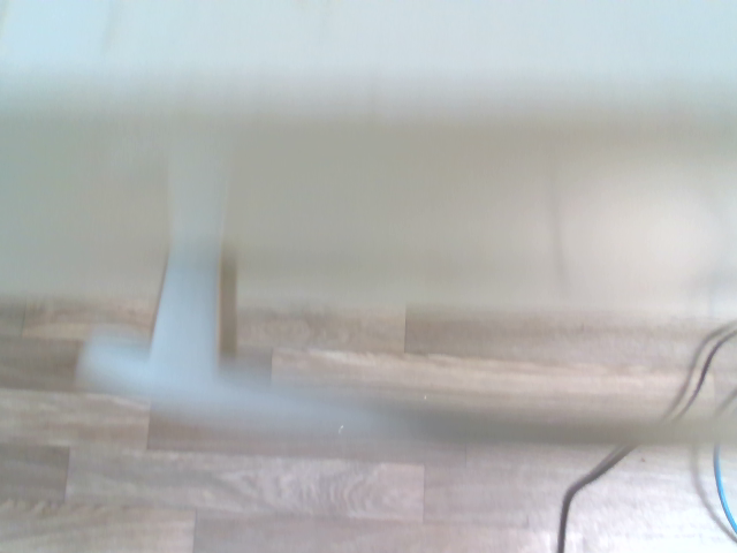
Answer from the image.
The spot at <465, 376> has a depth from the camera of 87.2 cm.
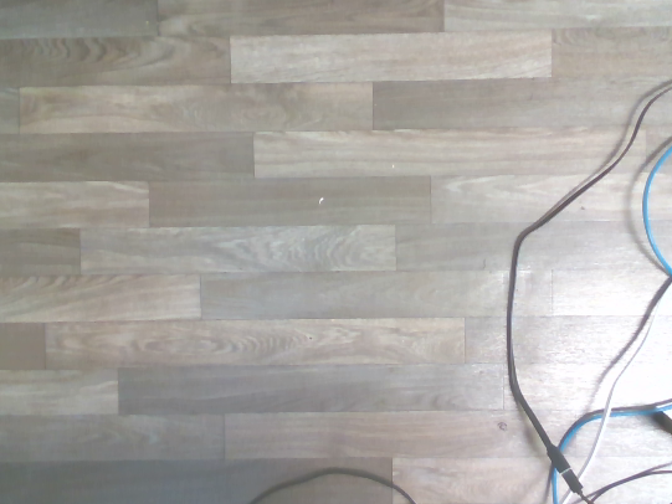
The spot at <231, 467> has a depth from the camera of 109.4 cm.
